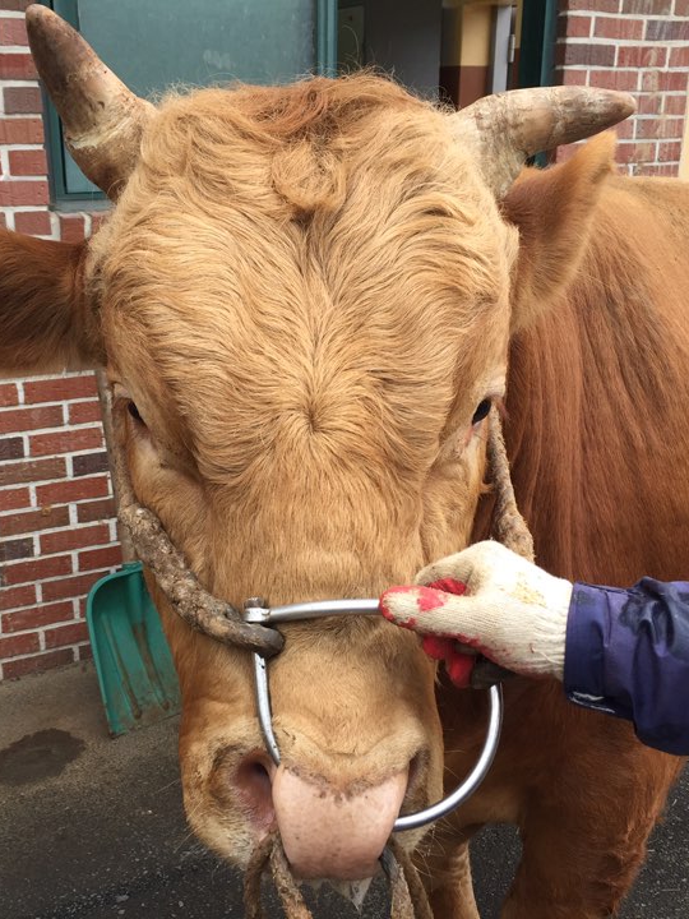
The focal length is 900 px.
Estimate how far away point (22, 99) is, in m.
3.482
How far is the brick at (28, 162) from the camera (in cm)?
355.7
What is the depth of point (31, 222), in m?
3.633
